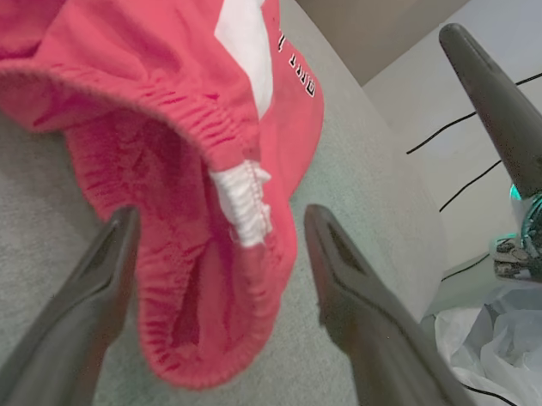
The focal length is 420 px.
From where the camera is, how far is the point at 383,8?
0.81 metres

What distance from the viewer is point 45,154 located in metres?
0.13

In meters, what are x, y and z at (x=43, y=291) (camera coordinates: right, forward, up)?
(-0.065, 0.115, -0.026)

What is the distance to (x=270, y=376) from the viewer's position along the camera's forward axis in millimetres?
186

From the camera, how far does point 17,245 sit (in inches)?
4.45

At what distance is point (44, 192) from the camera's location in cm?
12.6

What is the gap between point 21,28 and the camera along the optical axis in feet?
0.41

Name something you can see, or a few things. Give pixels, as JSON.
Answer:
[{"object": "waistband", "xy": [219, 115]}]

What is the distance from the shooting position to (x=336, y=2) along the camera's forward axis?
0.84 m

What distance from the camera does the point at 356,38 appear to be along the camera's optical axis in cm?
84.6
